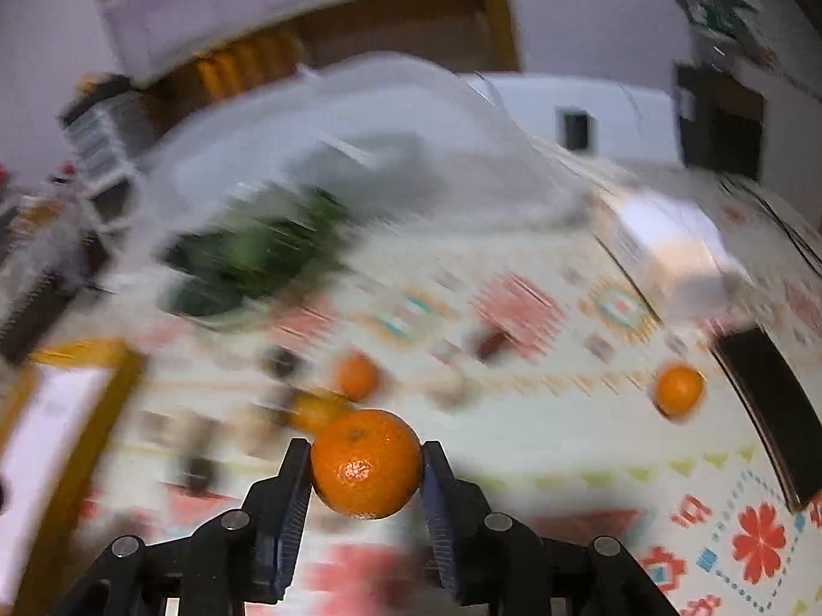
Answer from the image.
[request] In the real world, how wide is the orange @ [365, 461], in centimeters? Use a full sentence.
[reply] The width across the orange @ [365, 461] works out to 3.2 cm.
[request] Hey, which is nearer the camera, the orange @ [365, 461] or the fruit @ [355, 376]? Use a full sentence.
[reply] Of the orange @ [365, 461] and the fruit @ [355, 376], the one in front from the camera's view is the orange.
